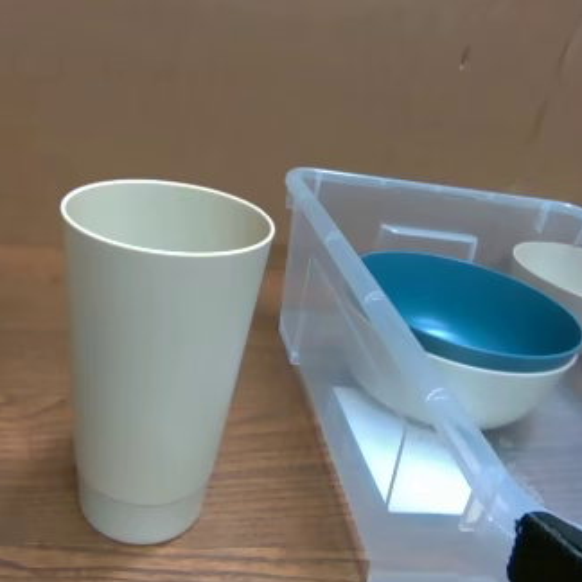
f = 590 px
### How far is the blue bowl located at (485, 322) in front of your fingers, counting only the gripper's forward direction? Reply in plain English.
The blue bowl located at (485, 322) is 35.6cm ahead.

### is the blue bowl located at (485, 322) left of the jaws
True or false?
False.

